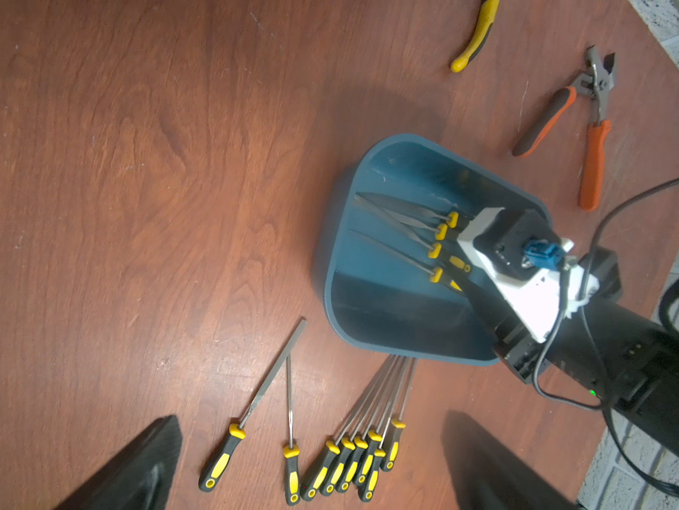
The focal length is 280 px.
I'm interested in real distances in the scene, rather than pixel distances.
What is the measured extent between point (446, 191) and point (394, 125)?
3.39 inches

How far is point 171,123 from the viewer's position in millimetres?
212

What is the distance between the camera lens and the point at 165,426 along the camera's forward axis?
0.254 ft

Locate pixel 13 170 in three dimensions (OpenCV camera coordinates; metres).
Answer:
(-0.223, -0.054, 0.176)

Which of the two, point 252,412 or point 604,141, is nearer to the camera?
point 252,412

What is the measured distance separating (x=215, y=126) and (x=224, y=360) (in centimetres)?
19.3

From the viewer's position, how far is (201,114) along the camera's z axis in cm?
22.1

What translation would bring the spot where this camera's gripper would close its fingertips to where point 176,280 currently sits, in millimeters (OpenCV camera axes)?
(-130, -33, 136)

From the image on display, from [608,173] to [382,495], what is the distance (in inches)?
21.13

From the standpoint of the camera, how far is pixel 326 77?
260mm

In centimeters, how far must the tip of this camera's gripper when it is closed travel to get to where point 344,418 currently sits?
26.6

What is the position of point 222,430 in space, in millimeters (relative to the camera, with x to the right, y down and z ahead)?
(-116, 161, 267)

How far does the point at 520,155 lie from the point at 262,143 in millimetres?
298

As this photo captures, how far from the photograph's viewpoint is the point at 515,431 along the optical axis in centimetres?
47.4

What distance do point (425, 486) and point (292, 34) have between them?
529 mm

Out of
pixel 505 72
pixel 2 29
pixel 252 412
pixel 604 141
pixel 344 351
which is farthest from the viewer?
pixel 604 141

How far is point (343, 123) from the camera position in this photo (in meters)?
0.273

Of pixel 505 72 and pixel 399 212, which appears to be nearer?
pixel 399 212

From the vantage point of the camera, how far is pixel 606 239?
0.490m

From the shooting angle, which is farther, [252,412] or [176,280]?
[252,412]

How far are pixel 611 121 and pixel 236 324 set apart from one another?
1.860 ft

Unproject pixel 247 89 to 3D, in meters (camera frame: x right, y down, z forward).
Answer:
(-0.077, -0.128, 0.233)

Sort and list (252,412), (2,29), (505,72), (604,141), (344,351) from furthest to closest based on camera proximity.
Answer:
(604,141), (505,72), (344,351), (252,412), (2,29)

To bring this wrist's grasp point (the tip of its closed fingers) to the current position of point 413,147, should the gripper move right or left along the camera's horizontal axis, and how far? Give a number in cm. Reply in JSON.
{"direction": "right", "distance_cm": 6.7}

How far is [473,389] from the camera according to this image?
16.26 inches

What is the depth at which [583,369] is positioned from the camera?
0.235 m

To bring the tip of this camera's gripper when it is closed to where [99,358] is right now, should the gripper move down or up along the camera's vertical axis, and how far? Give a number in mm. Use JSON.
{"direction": "down", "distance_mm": 26}
